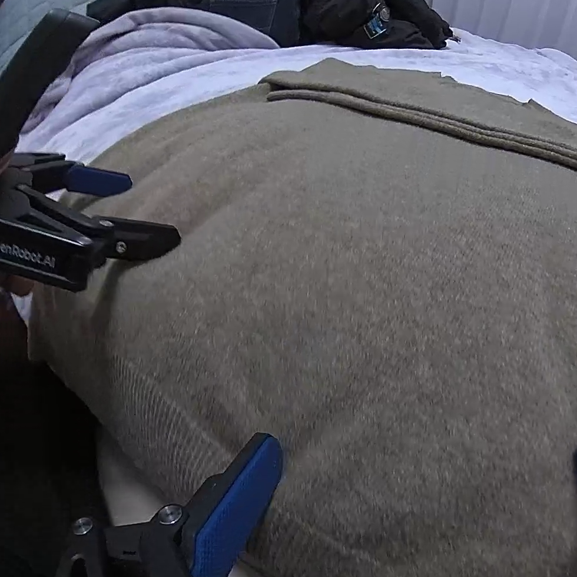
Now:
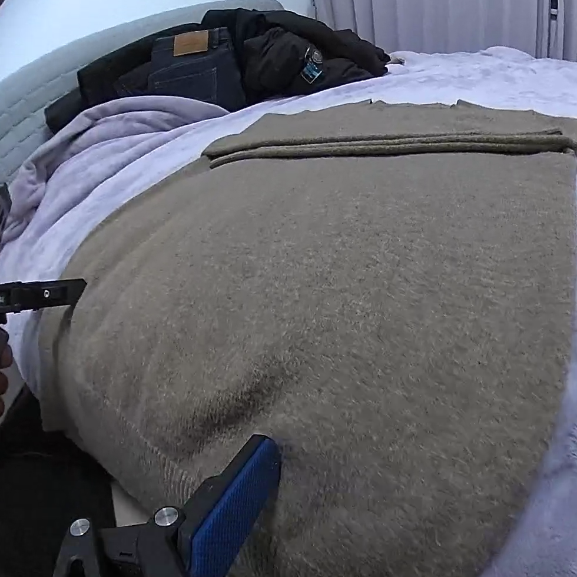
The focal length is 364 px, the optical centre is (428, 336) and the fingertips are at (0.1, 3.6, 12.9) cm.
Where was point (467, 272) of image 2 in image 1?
out of view
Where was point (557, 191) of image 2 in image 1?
out of view
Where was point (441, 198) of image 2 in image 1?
[552, 216]
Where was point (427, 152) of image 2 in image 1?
[516, 152]
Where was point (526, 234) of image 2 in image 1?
out of view
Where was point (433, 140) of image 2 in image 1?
[527, 142]
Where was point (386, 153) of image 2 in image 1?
[475, 141]
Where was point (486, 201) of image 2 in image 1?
out of view
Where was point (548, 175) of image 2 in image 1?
out of view
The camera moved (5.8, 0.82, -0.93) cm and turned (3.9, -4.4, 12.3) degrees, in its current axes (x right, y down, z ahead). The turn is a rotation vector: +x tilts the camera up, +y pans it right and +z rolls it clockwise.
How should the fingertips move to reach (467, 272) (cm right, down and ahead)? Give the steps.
In image 1: out of view, so can't triangulate
Depth by eye ≈ 13.8 cm
Right of the camera = (x - centre x) * depth / focal length = (467 - 428) * 13.8 / 364 = 1.5 cm
Down from the camera = (y - centre y) * depth / focal length = (272 - 336) * 13.8 / 364 = -2.4 cm
From the fingertips = (right, down, depth) - fingertips = (1.5, -2.4, 13.8) - (0.1, 3.6, 12.9) = (1.4, -6.0, 0.9) cm
Between the fingers? no
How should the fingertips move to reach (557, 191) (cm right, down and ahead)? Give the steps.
In image 1: out of view, so can't triangulate
Depth by eye ≈ 18.3 cm
Right of the camera ≈ 7.3 cm
Down from the camera ≈ -8.1 cm
From the fingertips = (right, down, depth) - fingertips = (7.3, -8.1, 18.3) - (0.1, 3.6, 12.9) = (7.2, -11.7, 5.4) cm
Between the fingers? no
